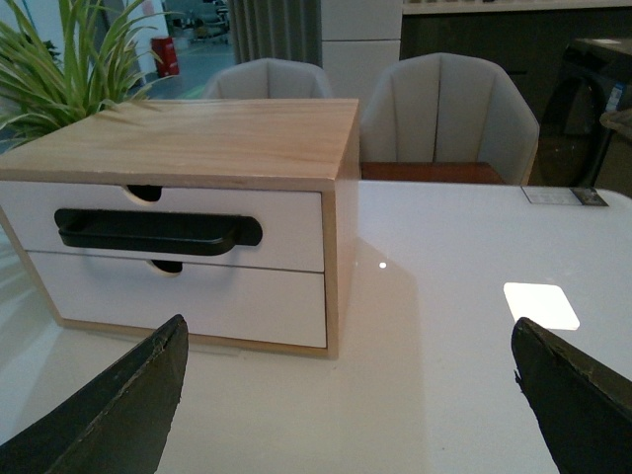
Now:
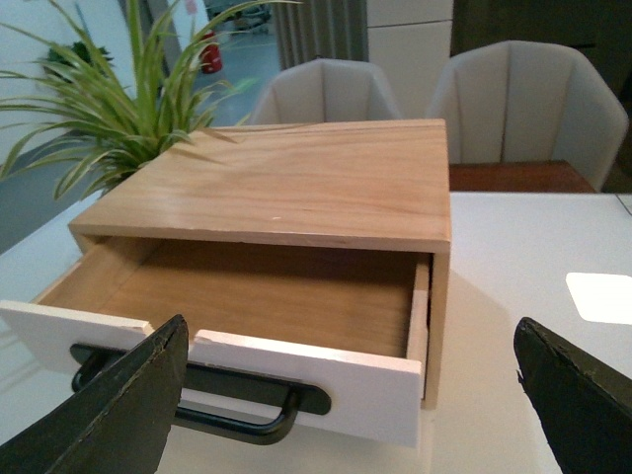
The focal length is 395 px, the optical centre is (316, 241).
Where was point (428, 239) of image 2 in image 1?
[314, 178]
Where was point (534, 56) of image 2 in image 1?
[462, 68]
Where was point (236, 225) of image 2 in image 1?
[142, 169]
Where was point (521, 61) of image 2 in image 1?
[451, 71]
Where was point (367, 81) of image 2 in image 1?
[310, 81]
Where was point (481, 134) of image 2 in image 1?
[415, 137]
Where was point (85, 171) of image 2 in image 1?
[1, 127]
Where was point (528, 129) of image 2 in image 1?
[457, 134]
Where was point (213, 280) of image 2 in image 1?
hidden
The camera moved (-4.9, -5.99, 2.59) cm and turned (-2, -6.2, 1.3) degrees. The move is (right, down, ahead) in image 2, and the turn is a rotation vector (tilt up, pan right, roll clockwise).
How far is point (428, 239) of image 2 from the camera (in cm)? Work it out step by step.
In image 1: (314, 178)
Lens distortion: small
Corrected for the turn = (314, 178) rotated by (2, 6.2, -1.3) degrees = (355, 163)
Parallax in y = 163 - 239 = -76 px
Pixels from centre = 163 - 241 = -78 px
Depth = (focal length * move down - pixels from centre * move ahead) / parallax = (395 * (-5.99) - (-78) * 2.59) / (-76) = (-2366.05 - (-202.02)) / (-76) = -2164.03 / (-76) = 28.5 cm
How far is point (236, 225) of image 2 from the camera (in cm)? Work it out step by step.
In image 1: (142, 169)
Lens distortion: small
Corrected for the turn = (142, 169) rotated by (2, 6.2, -1.3) degrees = (188, 161)
Parallax in y = 161 - 225 = -64 px
Pixels from centre = 161 - 241 = -80 px
Depth = (focal length * move down - pixels from centre * move ahead) / parallax = (395 * (-5.99) - (-80) * 2.59) / (-64) = (-2366.05 - (-207.2)) / (-64) = -2158.85 / (-64) = 33.7 cm
